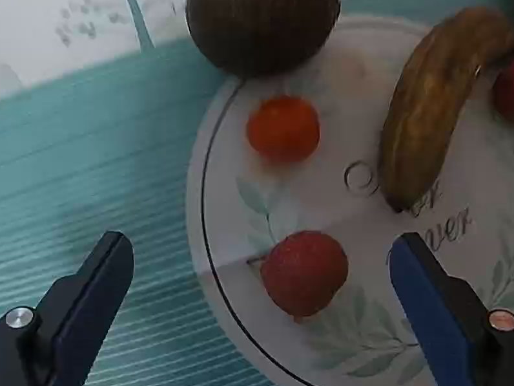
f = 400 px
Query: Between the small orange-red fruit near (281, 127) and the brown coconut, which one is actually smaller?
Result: The small orange-red fruit
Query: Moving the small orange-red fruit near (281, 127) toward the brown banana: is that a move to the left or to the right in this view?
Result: Right
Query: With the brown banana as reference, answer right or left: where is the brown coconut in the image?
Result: Left
